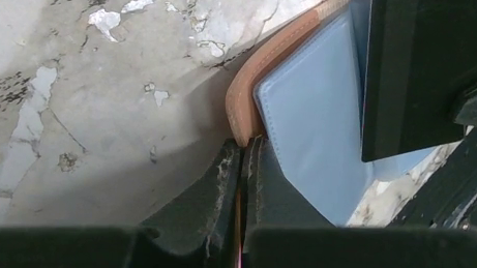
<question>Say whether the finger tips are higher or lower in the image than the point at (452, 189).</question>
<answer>Higher.</answer>
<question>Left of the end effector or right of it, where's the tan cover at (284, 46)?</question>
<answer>Right.</answer>
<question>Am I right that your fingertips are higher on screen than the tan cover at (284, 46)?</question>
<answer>No.</answer>
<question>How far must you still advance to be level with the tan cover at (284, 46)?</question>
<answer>Around 0.029 m.</answer>
